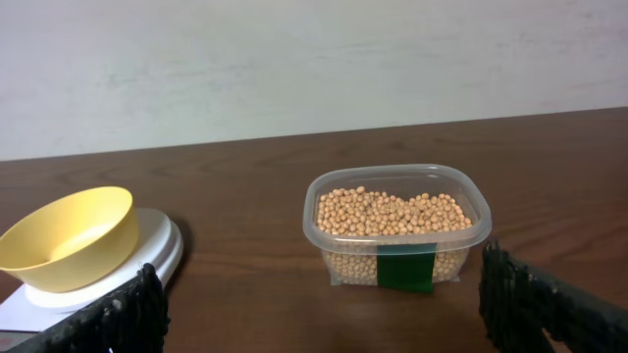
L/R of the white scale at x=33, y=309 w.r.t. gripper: left
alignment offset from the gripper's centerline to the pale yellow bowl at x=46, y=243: left by 27.3 cm, down by 12.7 cm
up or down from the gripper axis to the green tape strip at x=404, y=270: down
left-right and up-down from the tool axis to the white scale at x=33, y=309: left by 25.9 cm, down by 16.5 cm
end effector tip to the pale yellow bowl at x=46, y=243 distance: 35.7 cm
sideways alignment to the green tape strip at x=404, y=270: right by 7.9 cm
